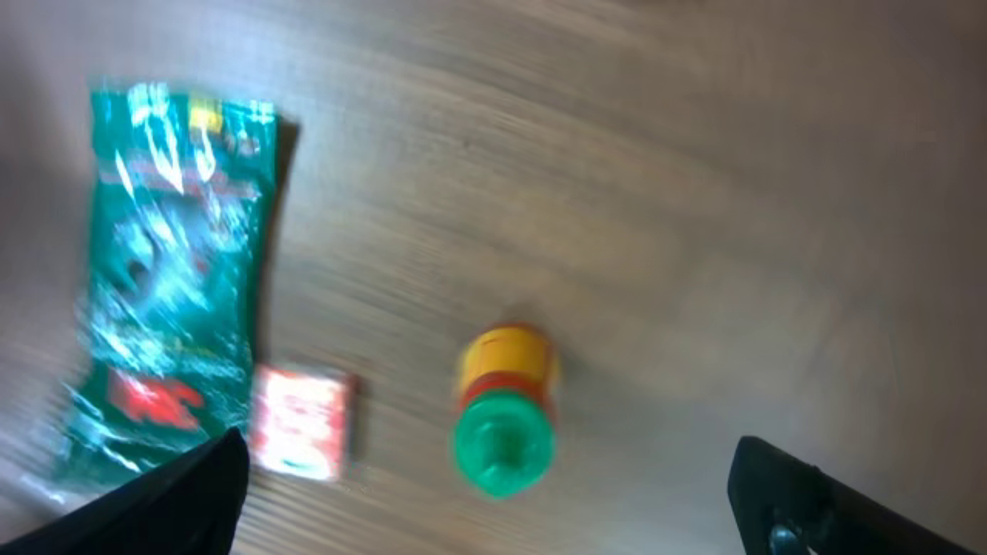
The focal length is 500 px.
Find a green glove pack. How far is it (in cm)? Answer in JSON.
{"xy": [182, 145], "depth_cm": 33.4}
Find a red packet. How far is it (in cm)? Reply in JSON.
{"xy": [299, 433], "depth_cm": 33.9}
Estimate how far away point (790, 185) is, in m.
0.33
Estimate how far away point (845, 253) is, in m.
0.33
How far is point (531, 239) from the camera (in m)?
0.34
